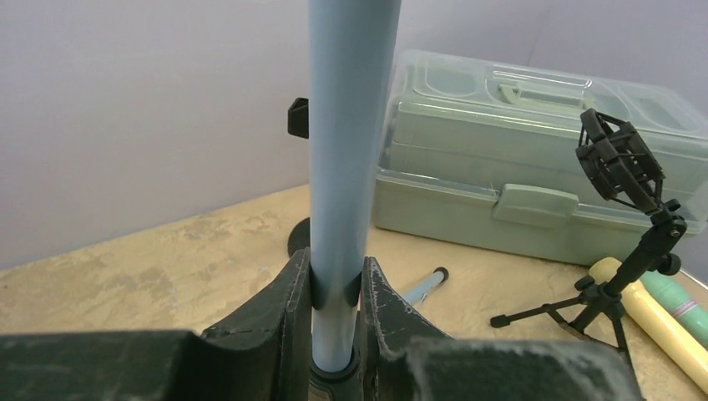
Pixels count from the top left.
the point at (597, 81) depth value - 50.2 centimetres
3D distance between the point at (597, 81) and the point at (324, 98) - 56.5 centimetres
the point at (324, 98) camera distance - 7.9 centimetres
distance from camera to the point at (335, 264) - 11.1 centimetres
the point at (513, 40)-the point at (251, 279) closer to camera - The point at (251, 279)
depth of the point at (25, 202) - 41.9 centimetres
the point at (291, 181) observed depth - 60.2 centimetres
